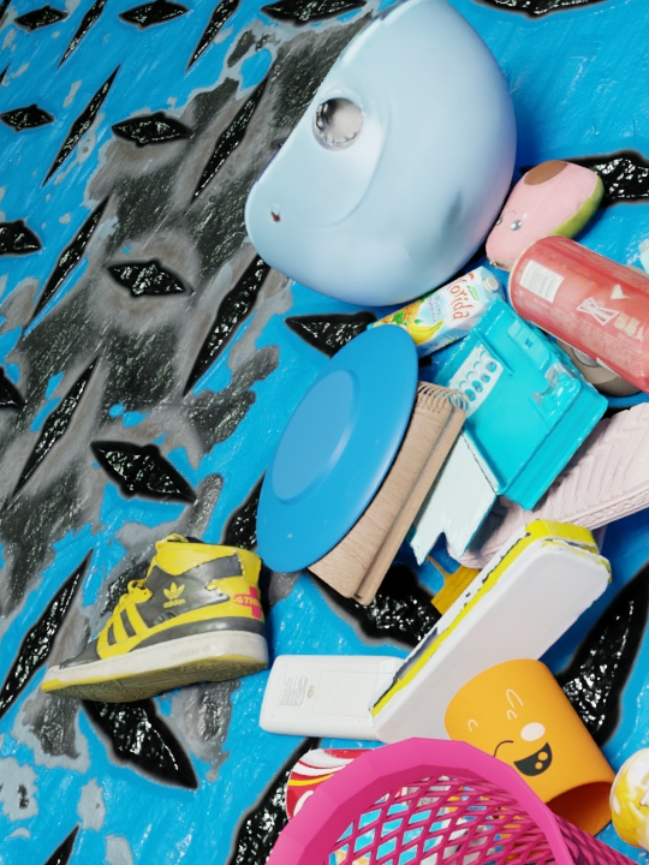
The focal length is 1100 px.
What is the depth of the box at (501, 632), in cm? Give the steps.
Opposite edges: (590, 532), (381, 741)
True size ≈ 19.2 cm
Apparent size = √((590 - 381)² + (741 - 532)²) = 296 px
Depth = focal length · true size / apparent size = 1100 · 19.2 / 296 = 71.4 cm
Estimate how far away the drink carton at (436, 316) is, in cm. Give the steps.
Opposite edges: (371, 328), (486, 268)
True size ≈ 11.1 cm
Apparent size = √((486 - 371)² + (328 - 268)²) = 130 px
Depth = focal length · true size / apparent size = 1100 · 11.1 / 130 = 93.9 cm
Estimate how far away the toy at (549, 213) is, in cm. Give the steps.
Opposite edges: (579, 165), (503, 269)
True size ≈ 10.8 cm
Apparent size = √((579 - 503)² + (269 - 165)²) = 129 px
Depth = focal length · true size / apparent size = 1100 · 10.8 / 129 = 92.1 cm
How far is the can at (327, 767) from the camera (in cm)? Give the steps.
Opposite edges: (287, 816), (369, 749)
True size ≈ 7.2 cm
Apparent size = √((369 - 287)² + (816 - 749)²) = 106 px
Depth = focal length · true size / apparent size = 1100 · 7.2 / 106 = 74.7 cm
